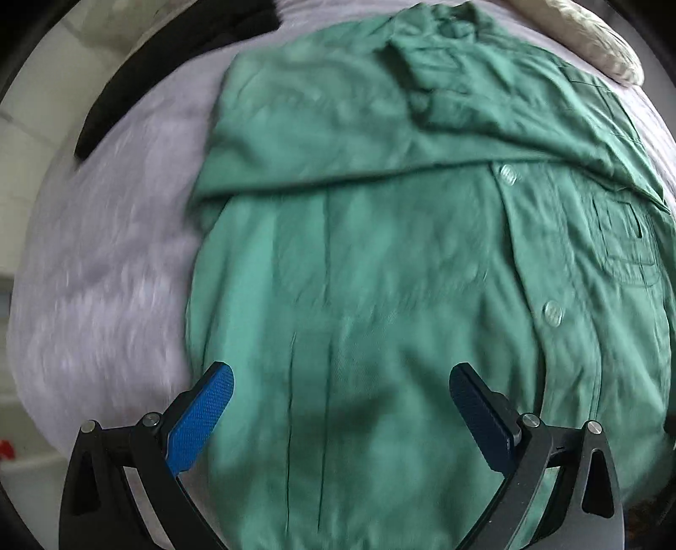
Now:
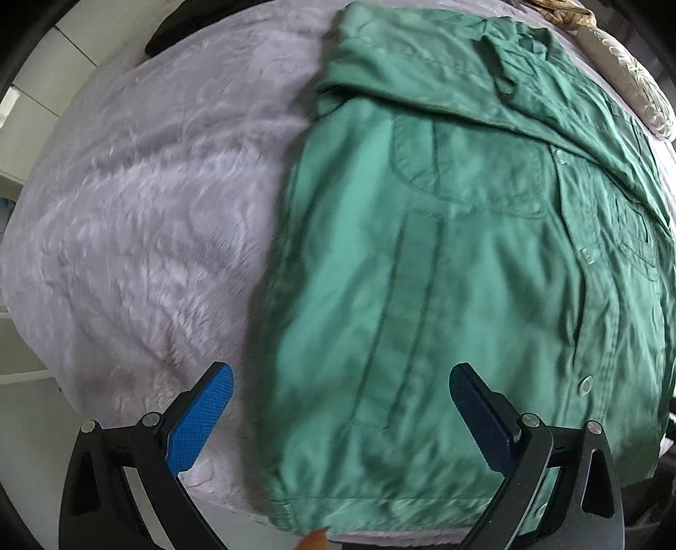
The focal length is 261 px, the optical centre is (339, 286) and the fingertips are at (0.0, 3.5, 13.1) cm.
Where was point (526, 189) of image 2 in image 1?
[458, 249]
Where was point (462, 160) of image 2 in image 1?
[363, 240]
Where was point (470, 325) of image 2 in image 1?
[380, 447]
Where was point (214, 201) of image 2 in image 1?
[142, 345]
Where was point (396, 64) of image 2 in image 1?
[277, 130]
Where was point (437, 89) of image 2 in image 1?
[326, 147]
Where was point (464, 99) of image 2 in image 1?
[363, 145]
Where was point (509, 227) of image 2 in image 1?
[426, 324]
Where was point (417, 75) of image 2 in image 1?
[302, 135]
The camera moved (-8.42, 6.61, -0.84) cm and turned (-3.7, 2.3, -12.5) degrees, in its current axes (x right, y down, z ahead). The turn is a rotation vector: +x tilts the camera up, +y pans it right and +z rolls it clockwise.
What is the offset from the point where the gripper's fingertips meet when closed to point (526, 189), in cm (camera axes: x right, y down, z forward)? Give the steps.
Same point in image 1: (458, 249)
Lens distortion: too large to triangulate
Estimated depth ≈ 16.7 cm
Right of the camera ≈ 15.7 cm
Down from the camera ≈ -8.1 cm
Offset = (right, down, depth) - fingertips = (15.7, -8.1, 16.7) - (0.0, 3.5, 13.1) = (15.7, -11.6, 3.6) cm
If I closed now, would that point be between the fingertips? no
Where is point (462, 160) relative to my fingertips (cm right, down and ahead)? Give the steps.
Same point in image 1: (363, 240)
Lens distortion: too large to triangulate
Estimated depth ≈ 17.1 cm
Right of the camera ≈ 9.7 cm
Down from the camera ≈ -9.9 cm
Offset = (right, down, depth) - fingertips = (9.7, -9.9, 17.1) - (0.0, 3.5, 13.1) = (9.7, -13.4, 4.0) cm
If I closed now, would that point be between the fingertips? no
